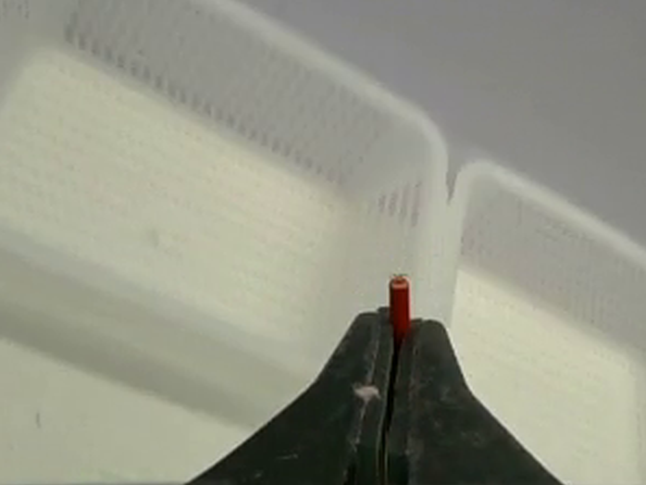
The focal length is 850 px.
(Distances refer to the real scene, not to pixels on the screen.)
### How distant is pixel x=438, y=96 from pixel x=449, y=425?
Just about 60.6 centimeters.

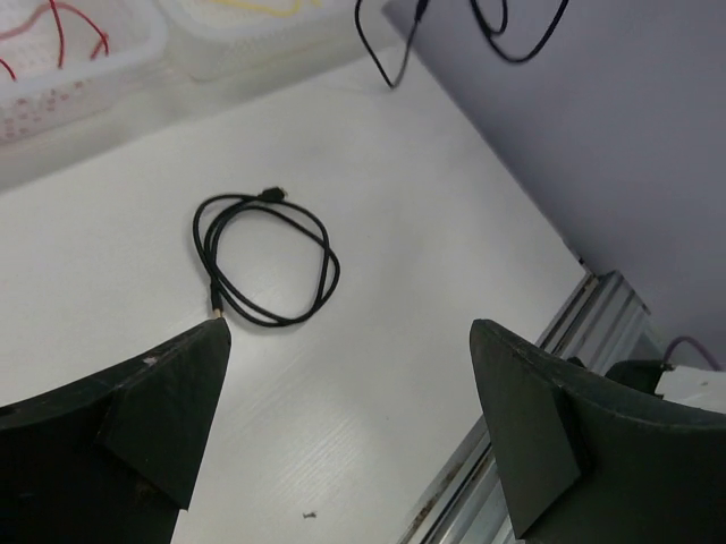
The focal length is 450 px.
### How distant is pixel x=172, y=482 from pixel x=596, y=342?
Just about 63.4 centimeters.

